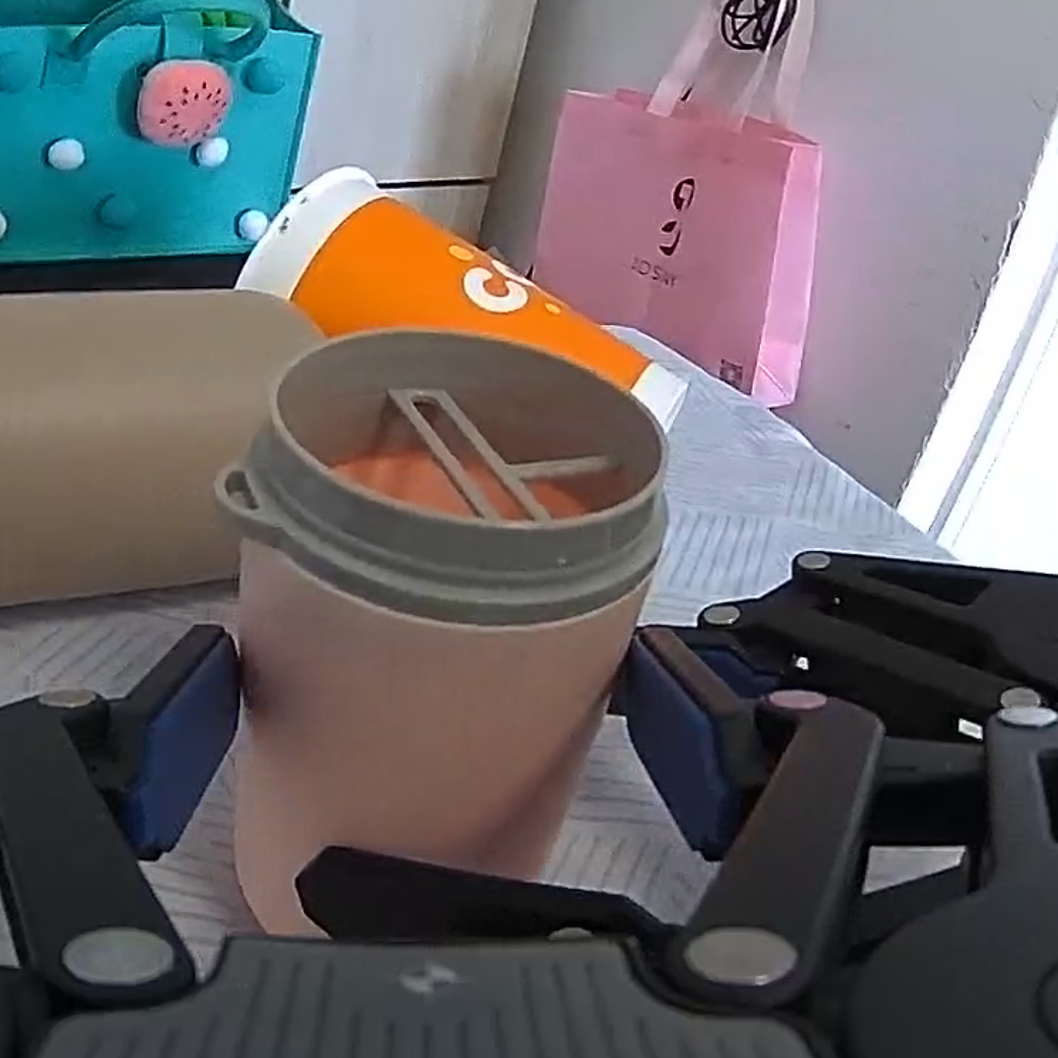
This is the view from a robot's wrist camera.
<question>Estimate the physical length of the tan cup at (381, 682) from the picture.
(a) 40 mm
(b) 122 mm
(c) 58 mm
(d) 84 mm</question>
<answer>(d)</answer>
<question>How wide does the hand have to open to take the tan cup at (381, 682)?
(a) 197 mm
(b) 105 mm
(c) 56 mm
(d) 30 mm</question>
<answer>(c)</answer>
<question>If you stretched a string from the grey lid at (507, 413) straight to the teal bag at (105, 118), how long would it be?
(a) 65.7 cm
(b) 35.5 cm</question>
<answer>(a)</answer>
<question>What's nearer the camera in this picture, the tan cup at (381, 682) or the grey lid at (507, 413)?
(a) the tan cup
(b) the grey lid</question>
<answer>(a)</answer>
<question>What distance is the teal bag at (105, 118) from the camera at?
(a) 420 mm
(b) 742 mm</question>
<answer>(b)</answer>
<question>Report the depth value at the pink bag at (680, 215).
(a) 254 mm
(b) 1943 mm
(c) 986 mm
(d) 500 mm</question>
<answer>(c)</answer>
